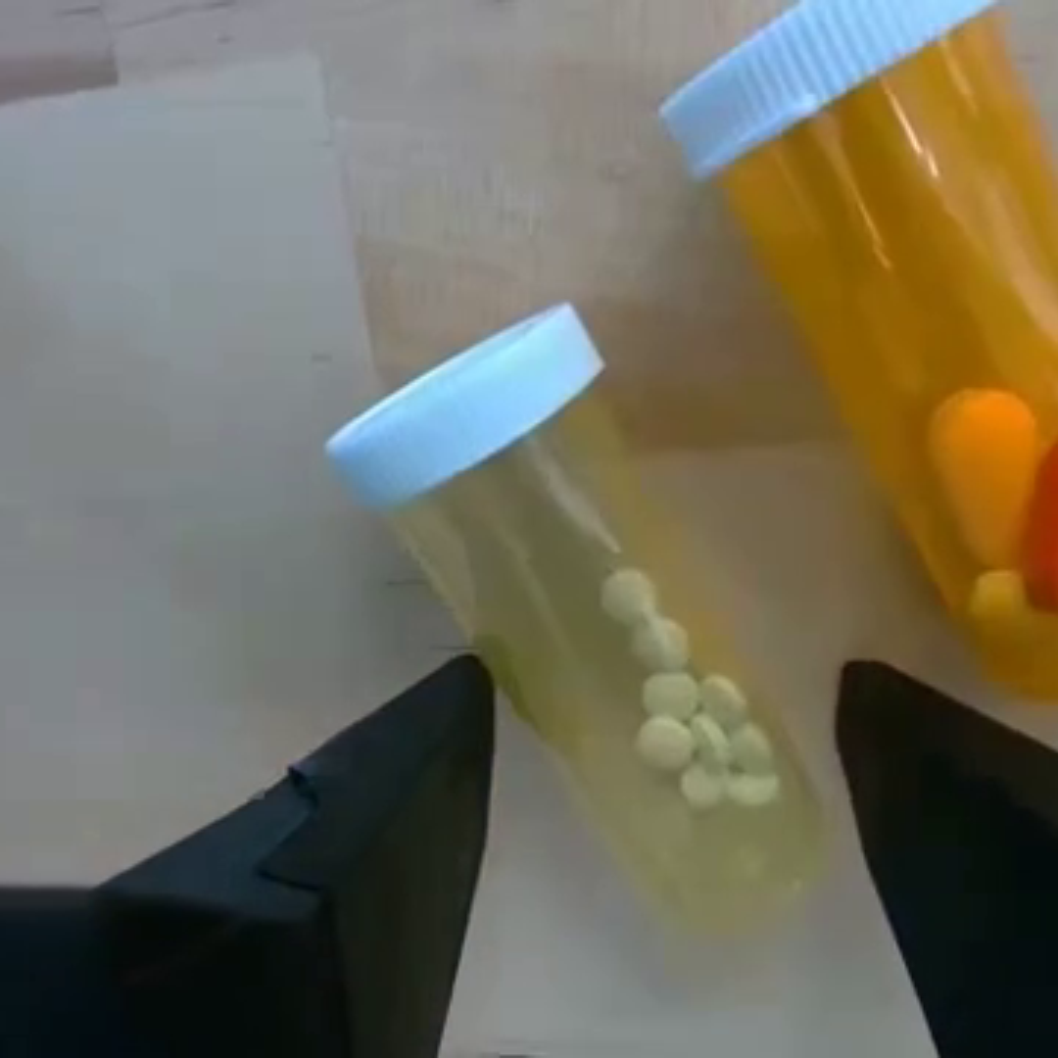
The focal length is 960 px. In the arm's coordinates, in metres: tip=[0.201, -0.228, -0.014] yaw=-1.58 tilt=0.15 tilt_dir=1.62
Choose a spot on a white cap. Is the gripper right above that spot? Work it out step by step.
White cap: pixel (806, 48)
Going straight down, the gripper lands at: (687, 702)
Gap right in the image ≈ 0.008 m
Gap up in the image ≈ 0.066 m
Image right, in the arm's axes = (cos(yaw), sin(yaw)) = (cos(-1.58), sin(-1.58)) = (-0.009, -1.000)
Image up, in the arm's axes = (-sin(yaw), cos(yaw)) = (1.000, -0.009)
Move = gap right × image right + gap up × image up = 0.008 × (-0.009, -1.000) + 0.066 × (1.000, -0.009) = (0.066, -0.009) m
Target = tip + move = (0.201, -0.228) + (0.066, -0.009) = (0.267, -0.237) m
Distance to move = √(0.066² + (-0.009)²) = 0.067 m
Lined up (within 0.02 m)? 0.067 ≥ 0.02, so no
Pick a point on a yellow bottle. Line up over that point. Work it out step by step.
Yellow bottle: pixel (859, 121)
Going straight down, the gripper lands at: (687, 702)
Gap right in the image ≈ 0.012 m
Gap up in the image ≈ 0.060 m
Image right, in the arm's axes = (cos(yaw), sin(yaw)) = (cos(-1.58), sin(-1.58)) = (-0.009, -1.000)
Image up, in the arm's axes = (-sin(yaw), cos(yaw)) = (1.000, -0.009)
Move = gap right × image right + gap up × image up = 0.012 × (-0.009, -1.000) + 0.060 × (1.000, -0.009) = (0.060, -0.013) m
Target = tip + move = (0.201, -0.228) + (0.060, -0.013) = (0.261, -0.241) m
Distance to move = √(0.060² + (-0.013)²) = 0.061 m
Lined up before the move (within 0.02 m)? 0.061 ≥ 0.02, so no
